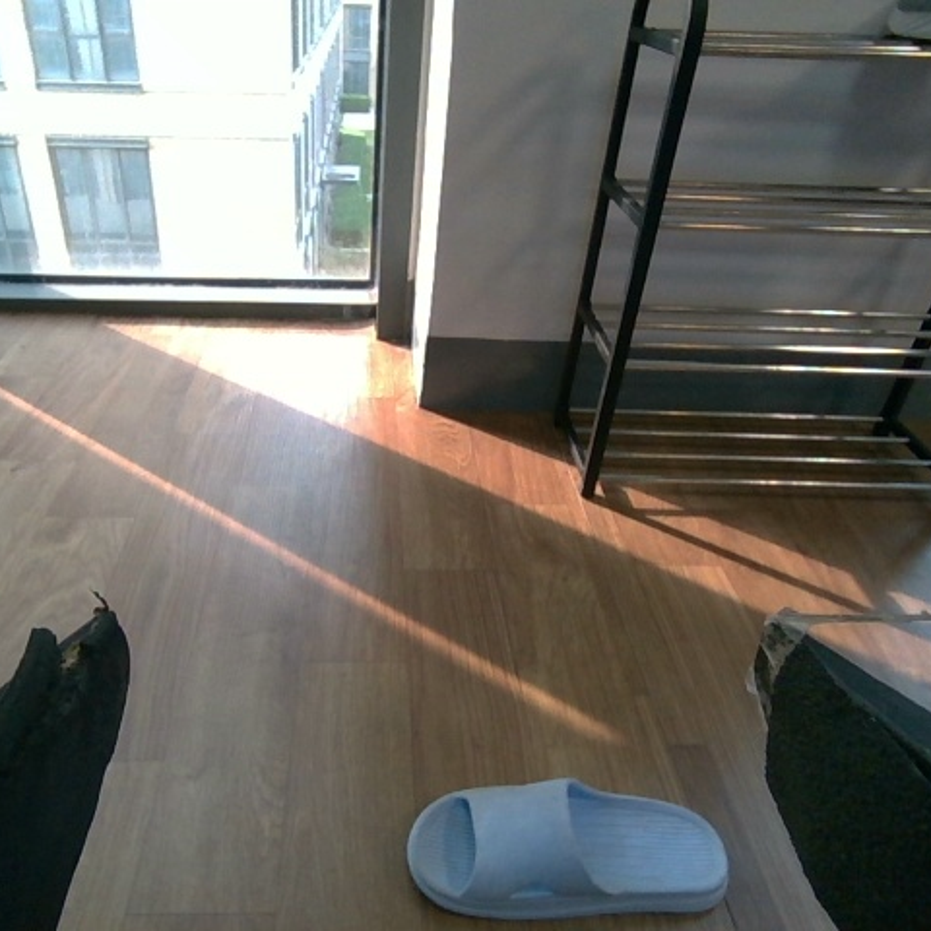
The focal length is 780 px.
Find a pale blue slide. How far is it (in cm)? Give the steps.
Pixel: (563, 848)
Edges: (408, 857), (720, 840)
Apparent size = √((720 − 408)² + (857 − 840)²) = 312 px
Real size ≈ 23.7 cm
Depth = focal length × real size / apparent size = 780 × 23.7 / 312 = 59.2 cm
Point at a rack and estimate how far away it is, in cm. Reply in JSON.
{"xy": [867, 445], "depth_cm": 114.9}
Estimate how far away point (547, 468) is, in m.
1.064
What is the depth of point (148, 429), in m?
1.133
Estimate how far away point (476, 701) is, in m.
0.712
